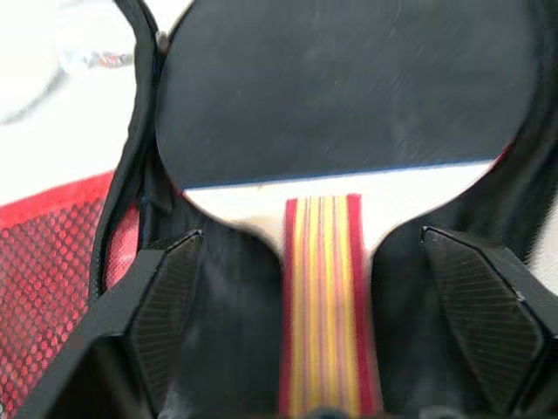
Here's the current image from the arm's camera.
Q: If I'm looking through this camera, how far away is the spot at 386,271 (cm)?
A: about 11.0cm
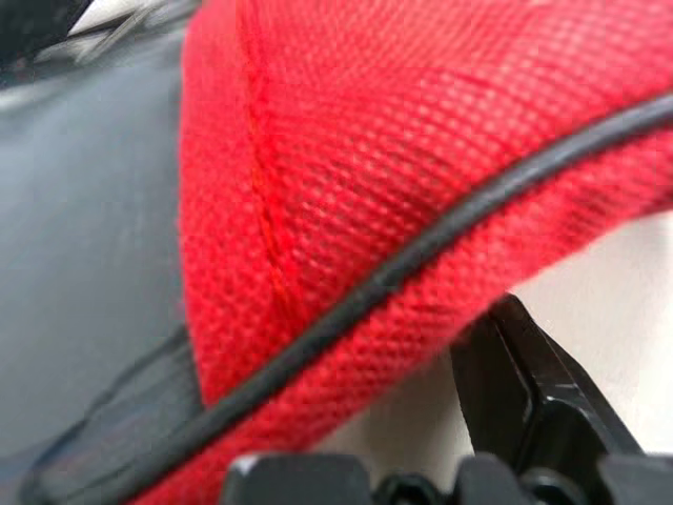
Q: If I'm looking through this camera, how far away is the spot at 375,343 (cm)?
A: about 7.2cm
